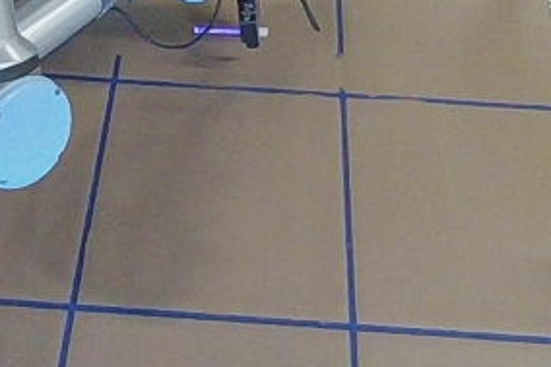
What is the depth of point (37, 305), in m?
1.026
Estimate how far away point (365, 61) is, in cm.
128.1
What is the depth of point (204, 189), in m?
1.130
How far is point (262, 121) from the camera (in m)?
1.207
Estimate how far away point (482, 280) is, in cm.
104.8
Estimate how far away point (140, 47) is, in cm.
129.8
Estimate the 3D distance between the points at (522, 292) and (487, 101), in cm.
34.0
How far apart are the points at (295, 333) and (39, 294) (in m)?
0.369
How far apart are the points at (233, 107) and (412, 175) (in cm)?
31.3
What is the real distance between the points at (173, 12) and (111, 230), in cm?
45.3
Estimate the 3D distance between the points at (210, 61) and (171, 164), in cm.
22.1
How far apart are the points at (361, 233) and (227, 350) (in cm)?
27.0
